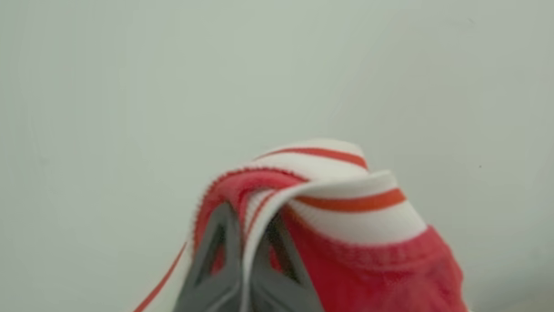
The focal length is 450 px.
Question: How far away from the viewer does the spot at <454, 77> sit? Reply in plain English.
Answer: The z-distance from the camera to the spot at <454, 77> is 918 millimeters.

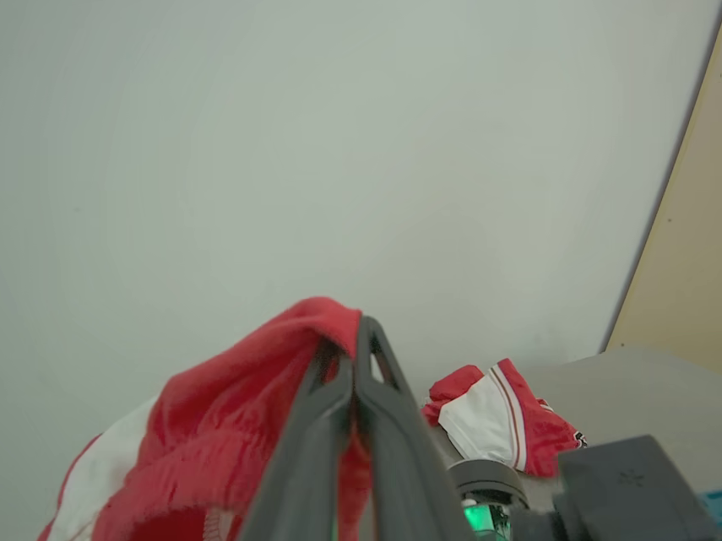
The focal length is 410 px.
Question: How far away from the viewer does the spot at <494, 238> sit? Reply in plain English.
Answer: The z-distance from the camera to the spot at <494, 238> is 1055 millimeters.

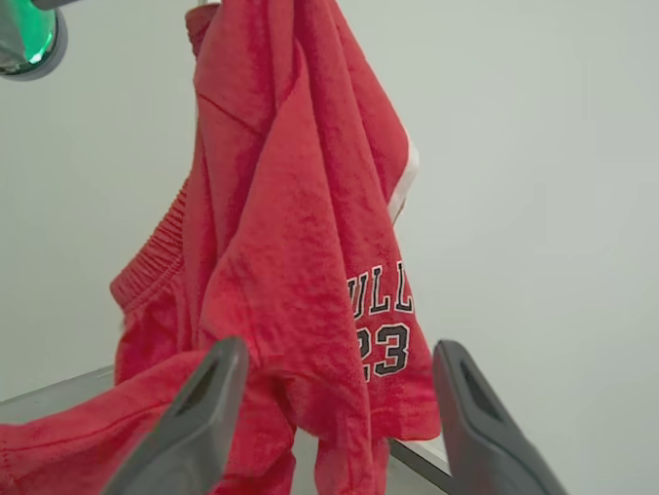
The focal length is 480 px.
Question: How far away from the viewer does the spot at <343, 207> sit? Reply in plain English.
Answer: The z-distance from the camera to the spot at <343, 207> is 152 millimeters.

